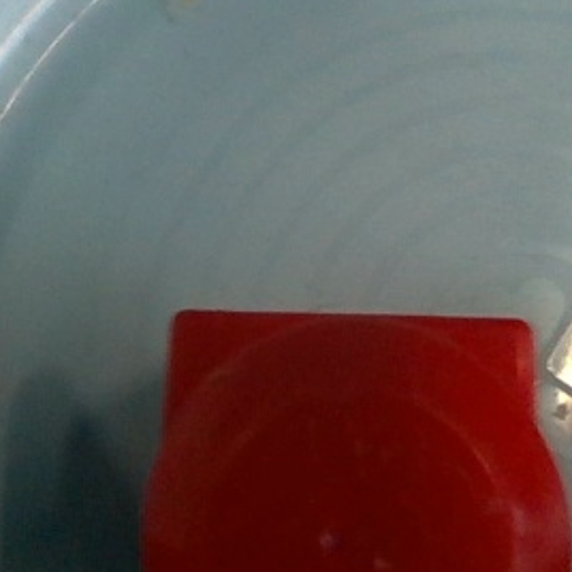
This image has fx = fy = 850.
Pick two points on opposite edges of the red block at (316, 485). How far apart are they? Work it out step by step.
True size ≈ 3.6 cm
Edges: (150, 485), (562, 485)
Apparent size = 562 - 150 = 412 px
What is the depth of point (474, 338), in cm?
7.9
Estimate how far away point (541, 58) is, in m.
0.124
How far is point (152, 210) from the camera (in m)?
0.117
